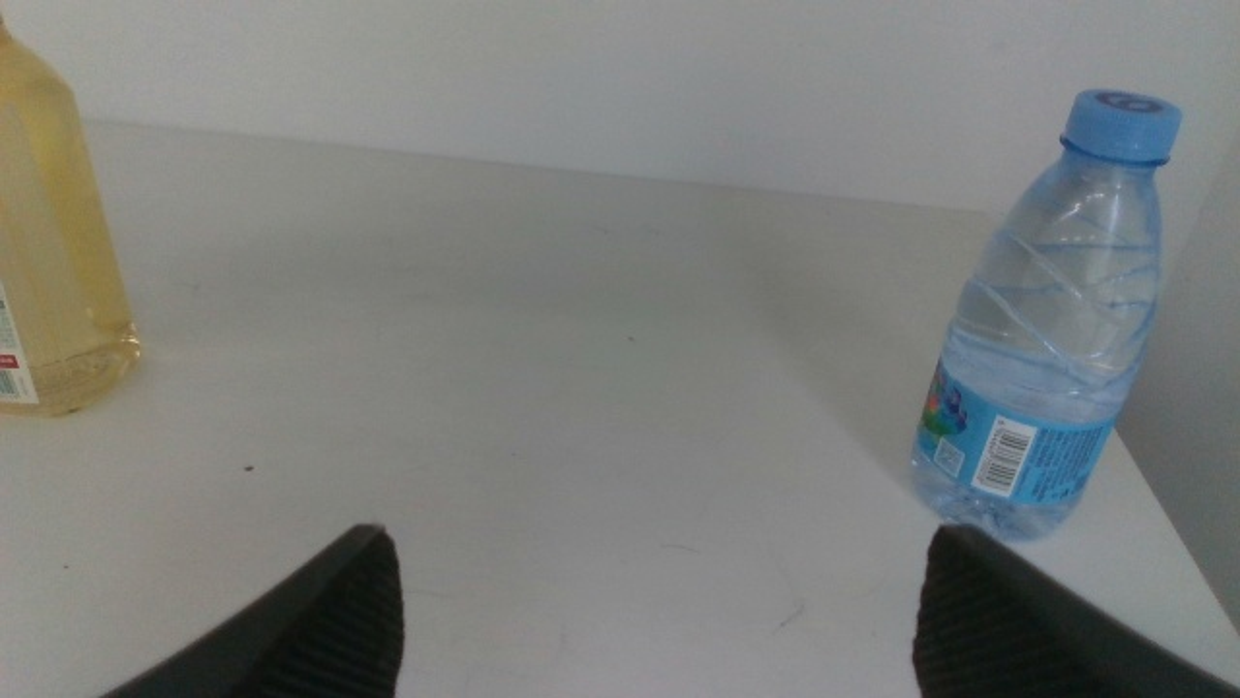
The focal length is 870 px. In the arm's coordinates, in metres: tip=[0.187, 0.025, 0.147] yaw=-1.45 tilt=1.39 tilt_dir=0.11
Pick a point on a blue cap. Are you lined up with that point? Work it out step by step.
Blue cap: at (1120, 126)
Spot straight below the gripper: below the picture
Error right in the picture ≈ 0.144 m
Error up in the picture ≈ 0.180 m
Picture right, in the arm's axes = (cos(yaw), sin(yaw)) = (cos(-1.45), sin(-1.45)) = (0.121, -0.993)
Picture up, in the arm's axes = (-sin(yaw), cos(yaw)) = (0.993, 0.121)
Move = error right · picture right + error up · picture up = 0.144 · (0.121, -0.993) + 0.180 · (0.993, 0.121) = (0.196, -0.121) m
Goal = tip + move = (0.187, 0.025) + (0.196, -0.121) = (0.383, -0.096) m
Length of the move = √(0.196² + (-0.121)²) = 0.230 m
Lined up (within 0.02 m)? 0.230 ≥ 0.02, so no
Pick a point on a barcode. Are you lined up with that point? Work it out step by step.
Barcode: at (1014, 435)
Spot straight below the gripper: below the picture
Error right in the picture ≈ 0.139 m
Error up in the picture ≈ 0.169 m
Picture right, in the arm's axes = (cos(yaw), sin(yaw)) = (cos(-1.45), sin(-1.45)) = (0.121, -0.993)
Picture up, in the arm's axes = (-sin(yaw), cos(yaw)) = (0.993, 0.121)
Move = error right · picture right + error up · picture up = 0.139 · (0.121, -0.993) + 0.169 · (0.993, 0.121) = (0.185, -0.118) m
Goal = tip + move = (0.187, 0.025) + (0.185, -0.118) = (0.372, -0.093) m
Length of the move = √(0.185² + (-0.118)²) = 0.219 m
Lined up (within 0.02 m)? 0.219 ≥ 0.02, so no
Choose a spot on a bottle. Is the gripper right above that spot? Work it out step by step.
Bottle: at (1049, 330)
Spot straight below the gripper: below the picture
Error right in the picture ≈ 0.141 m
Error up in the picture ≈ 0.174 m
Picture right, in the arm's axes = (cos(yaw), sin(yaw)) = (cos(-1.45), sin(-1.45)) = (0.121, -0.993)
Picture up, in the arm's axes = (-sin(yaw), cos(yaw)) = (0.993, 0.121)
Move = error right · picture right + error up · picture up = 0.141 · (0.121, -0.993) + 0.174 · (0.993, 0.121) = (0.190, -0.119) m
Goal = tip + move = (0.187, 0.025) + (0.190, -0.119) = (0.377, -0.094) m
Length of the move = √(0.190² + (-0.119)²) = 0.224 m
Lined up (within 0.02 m)? 0.224 ≥ 0.02, so no
